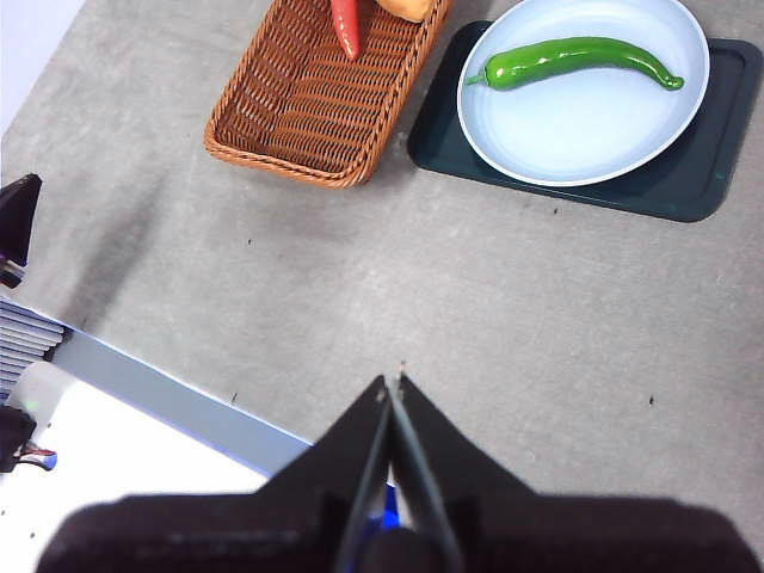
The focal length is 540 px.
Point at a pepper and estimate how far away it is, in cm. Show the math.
Position in the image: (573, 60)
Opposite edges: (486, 63), (661, 63)
Size in pixels = 661 − 486 = 175 px
Real size ≈ 14.2 cm
Depth = focal length × real size / size in pixels = 540 × 14.2 / 175 = 43.8 cm
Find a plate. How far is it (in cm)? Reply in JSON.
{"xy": [561, 139], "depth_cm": 46.4}
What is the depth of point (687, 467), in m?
0.36
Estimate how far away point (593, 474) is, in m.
0.38
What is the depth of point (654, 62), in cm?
43.8
